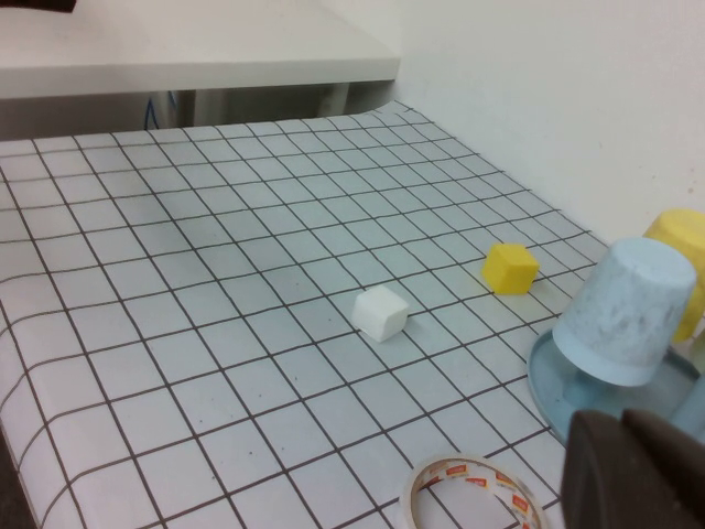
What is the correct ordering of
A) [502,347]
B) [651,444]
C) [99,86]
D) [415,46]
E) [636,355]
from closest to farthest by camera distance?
1. [651,444]
2. [636,355]
3. [502,347]
4. [99,86]
5. [415,46]

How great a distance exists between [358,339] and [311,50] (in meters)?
0.57

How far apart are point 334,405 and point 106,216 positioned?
0.28 meters

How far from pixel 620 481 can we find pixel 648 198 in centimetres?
71.5

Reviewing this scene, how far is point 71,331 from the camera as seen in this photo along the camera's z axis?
0.48 metres

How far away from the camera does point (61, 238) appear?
56.5cm

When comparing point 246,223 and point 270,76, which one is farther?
point 270,76

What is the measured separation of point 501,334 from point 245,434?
0.844 ft

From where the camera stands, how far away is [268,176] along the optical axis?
720mm

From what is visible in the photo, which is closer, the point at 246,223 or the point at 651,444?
the point at 651,444

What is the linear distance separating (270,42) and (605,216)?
516 mm

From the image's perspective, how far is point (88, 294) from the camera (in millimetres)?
517

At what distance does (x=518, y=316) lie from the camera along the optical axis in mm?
612

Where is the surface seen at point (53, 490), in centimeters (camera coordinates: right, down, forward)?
(-16.6, 12.4, 38.3)

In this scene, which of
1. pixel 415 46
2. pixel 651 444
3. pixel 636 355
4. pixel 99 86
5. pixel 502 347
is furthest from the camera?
pixel 415 46

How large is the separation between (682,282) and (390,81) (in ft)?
2.30

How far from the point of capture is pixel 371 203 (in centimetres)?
72.4

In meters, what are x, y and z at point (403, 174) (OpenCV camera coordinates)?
(0.071, -0.118, 0.793)

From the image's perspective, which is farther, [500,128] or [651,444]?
[500,128]

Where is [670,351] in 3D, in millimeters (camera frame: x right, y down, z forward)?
(288, 69, 593)

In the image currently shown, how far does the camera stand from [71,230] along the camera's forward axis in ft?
1.89

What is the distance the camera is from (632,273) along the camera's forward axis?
16.57 inches

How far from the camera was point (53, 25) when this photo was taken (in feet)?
2.71
